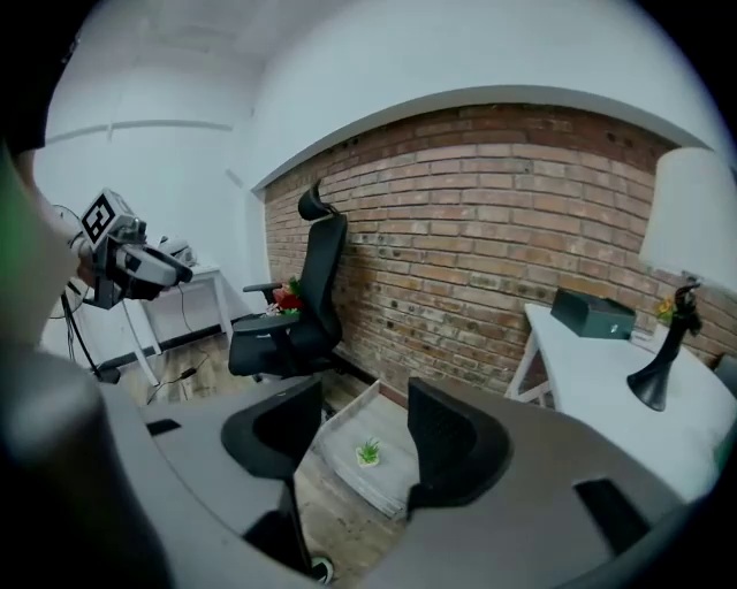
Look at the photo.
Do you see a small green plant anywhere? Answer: Yep
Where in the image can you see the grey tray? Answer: (342, 427)
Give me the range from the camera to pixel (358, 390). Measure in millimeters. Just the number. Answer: 1031
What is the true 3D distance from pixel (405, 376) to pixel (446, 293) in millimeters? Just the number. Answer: 512
